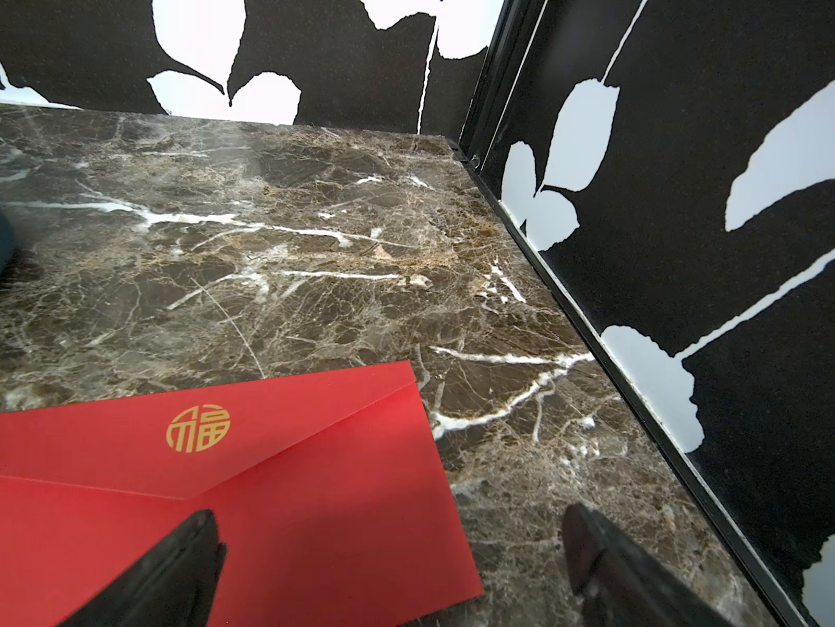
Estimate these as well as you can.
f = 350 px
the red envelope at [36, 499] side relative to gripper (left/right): left
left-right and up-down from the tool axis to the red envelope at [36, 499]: 140 mm to the left; 31 mm down
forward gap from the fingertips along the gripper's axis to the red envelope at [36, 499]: 30 mm
